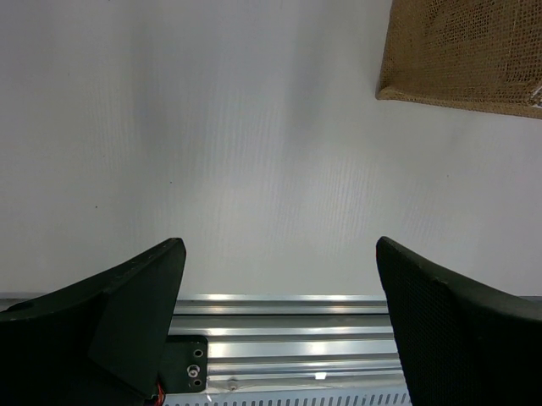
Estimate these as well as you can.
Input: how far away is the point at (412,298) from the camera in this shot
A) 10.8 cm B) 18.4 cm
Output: A
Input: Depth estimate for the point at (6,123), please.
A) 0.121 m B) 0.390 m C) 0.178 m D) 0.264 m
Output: D
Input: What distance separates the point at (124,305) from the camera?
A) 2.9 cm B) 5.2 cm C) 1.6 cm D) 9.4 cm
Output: D
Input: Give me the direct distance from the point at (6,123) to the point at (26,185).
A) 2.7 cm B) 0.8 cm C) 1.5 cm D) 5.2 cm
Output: D
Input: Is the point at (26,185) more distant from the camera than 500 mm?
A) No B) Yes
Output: A
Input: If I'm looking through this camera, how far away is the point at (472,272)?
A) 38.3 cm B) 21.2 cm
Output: A
